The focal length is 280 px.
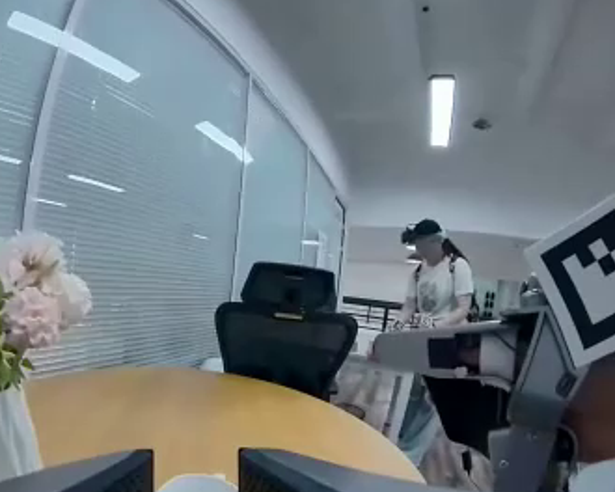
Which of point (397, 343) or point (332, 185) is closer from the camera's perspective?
point (397, 343)

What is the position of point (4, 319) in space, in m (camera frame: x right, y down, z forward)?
(-0.173, 0.034, 0.098)

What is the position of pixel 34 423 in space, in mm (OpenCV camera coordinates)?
(-526, 343, 306)

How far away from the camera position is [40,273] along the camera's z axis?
0.469 ft

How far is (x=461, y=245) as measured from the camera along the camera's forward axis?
502.4 centimetres

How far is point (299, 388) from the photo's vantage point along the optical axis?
1.07 metres

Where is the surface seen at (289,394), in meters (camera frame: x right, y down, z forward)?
(-0.035, 0.467, 0.830)

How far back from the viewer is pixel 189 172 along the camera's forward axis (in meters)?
1.20

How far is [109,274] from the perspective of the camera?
78.3 centimetres

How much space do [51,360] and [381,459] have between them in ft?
3.06

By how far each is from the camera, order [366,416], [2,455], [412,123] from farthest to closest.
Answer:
[412,123] > [366,416] > [2,455]

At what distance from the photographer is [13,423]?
11.9cm

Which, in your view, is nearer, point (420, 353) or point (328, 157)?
point (420, 353)

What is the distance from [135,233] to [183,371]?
0.54m

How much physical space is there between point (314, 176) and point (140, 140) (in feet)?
7.30

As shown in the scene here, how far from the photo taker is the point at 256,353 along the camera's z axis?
1.01 metres

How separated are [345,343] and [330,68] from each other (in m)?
3.27

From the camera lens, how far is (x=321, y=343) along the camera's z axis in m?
1.01

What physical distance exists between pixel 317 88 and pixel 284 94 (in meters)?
1.07

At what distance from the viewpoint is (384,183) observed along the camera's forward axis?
4.69 m

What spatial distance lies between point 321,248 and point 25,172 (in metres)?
3.04

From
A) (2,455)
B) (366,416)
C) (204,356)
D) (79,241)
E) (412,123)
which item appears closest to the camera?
(2,455)

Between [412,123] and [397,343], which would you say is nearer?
[397,343]
